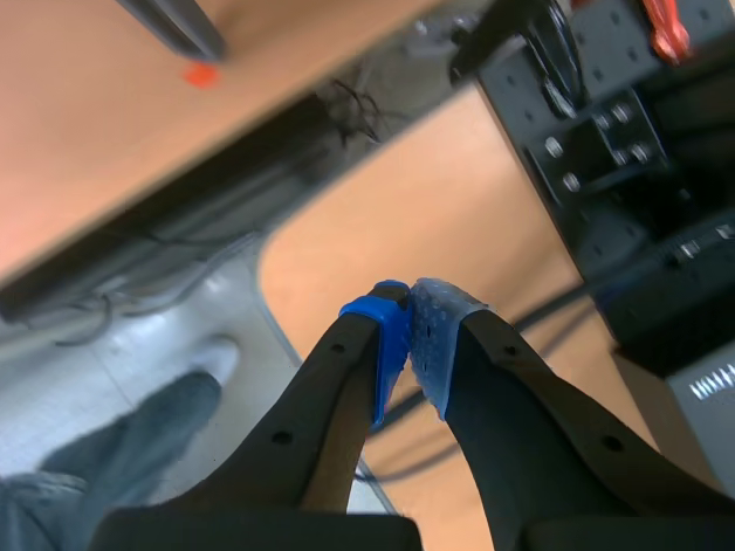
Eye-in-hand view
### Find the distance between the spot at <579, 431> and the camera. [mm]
67 mm

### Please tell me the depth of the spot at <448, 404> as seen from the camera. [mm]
112 mm

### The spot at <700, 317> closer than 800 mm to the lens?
yes

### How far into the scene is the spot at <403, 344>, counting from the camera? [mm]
127 mm

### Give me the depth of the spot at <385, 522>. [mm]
46 mm

